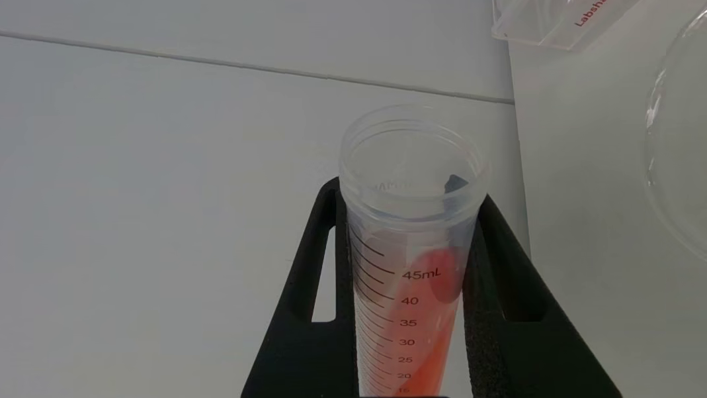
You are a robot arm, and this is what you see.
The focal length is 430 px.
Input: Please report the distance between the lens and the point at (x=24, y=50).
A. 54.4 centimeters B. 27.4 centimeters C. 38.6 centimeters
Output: C. 38.6 centimeters
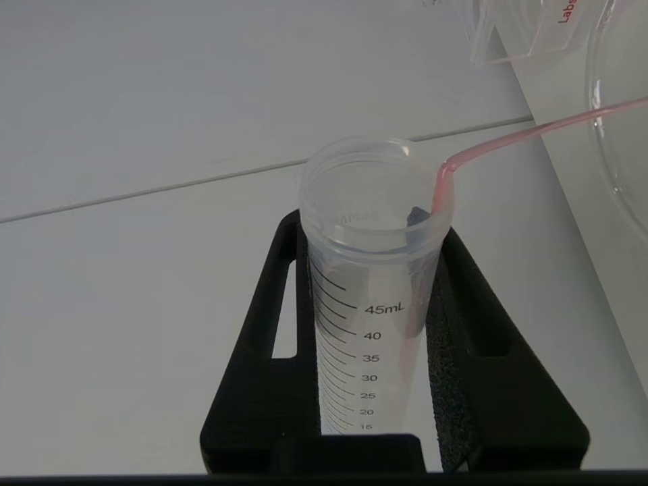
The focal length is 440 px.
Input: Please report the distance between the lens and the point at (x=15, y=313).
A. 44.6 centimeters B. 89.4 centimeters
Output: A. 44.6 centimeters
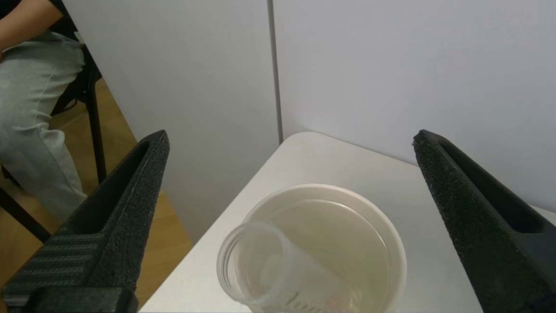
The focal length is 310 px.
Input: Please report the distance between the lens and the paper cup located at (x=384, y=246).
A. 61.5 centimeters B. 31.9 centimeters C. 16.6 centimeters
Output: C. 16.6 centimeters
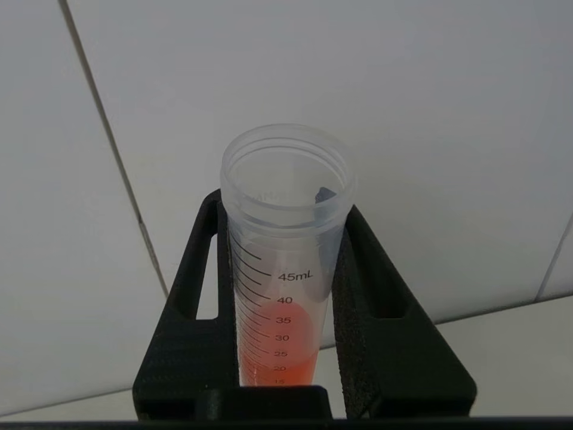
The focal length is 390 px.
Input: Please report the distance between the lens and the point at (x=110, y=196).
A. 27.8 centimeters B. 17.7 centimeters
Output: A. 27.8 centimeters
